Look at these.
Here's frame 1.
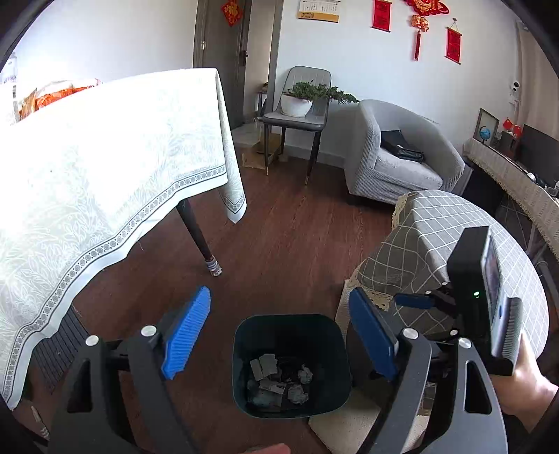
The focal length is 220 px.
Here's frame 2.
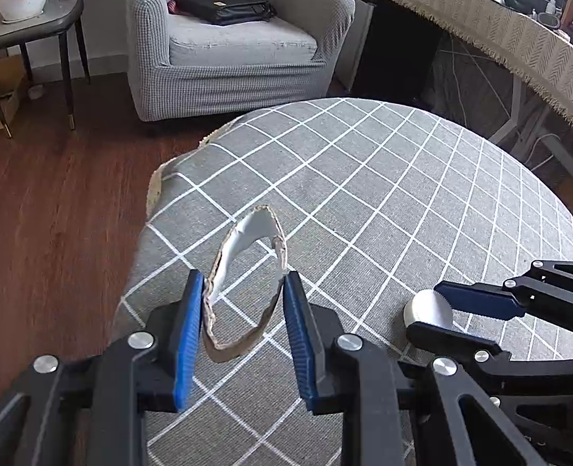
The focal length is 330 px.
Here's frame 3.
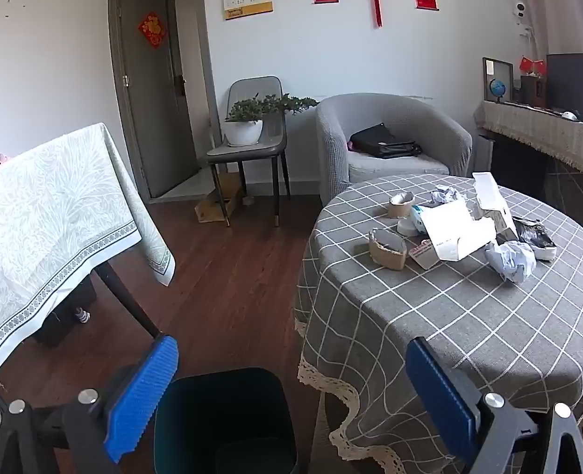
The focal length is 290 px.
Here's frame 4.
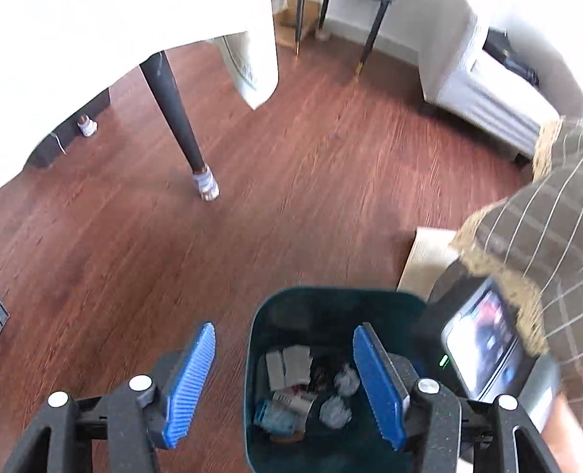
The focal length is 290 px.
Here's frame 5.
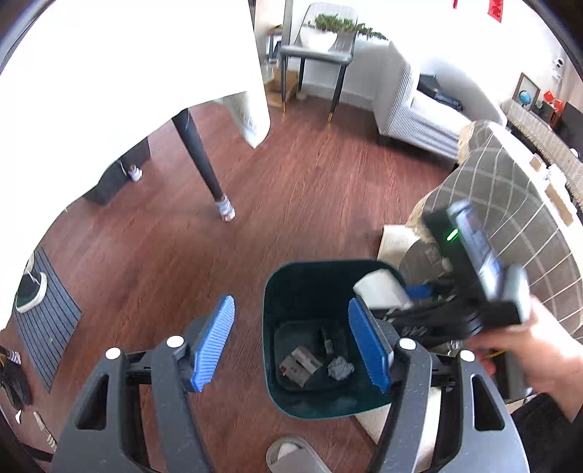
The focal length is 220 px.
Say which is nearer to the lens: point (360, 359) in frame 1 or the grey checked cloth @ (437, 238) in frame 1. the grey checked cloth @ (437, 238) in frame 1
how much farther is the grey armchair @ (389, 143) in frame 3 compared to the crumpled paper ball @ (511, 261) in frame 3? 1.098 m
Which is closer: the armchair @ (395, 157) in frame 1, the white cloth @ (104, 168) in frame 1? the white cloth
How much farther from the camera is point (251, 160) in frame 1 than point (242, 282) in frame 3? 0.474 m
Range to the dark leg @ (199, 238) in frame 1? 0.689 m
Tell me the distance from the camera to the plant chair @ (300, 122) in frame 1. 1.232 m
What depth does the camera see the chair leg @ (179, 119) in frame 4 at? 0.466 m
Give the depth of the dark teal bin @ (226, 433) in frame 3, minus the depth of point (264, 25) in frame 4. 0.203 m
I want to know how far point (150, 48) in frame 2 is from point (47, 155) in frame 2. 0.549 m
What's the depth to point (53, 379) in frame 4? 0.410 m
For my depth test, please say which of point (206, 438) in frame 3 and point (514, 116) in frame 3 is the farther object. point (514, 116) in frame 3
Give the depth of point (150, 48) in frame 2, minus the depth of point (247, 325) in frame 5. 0.162 m
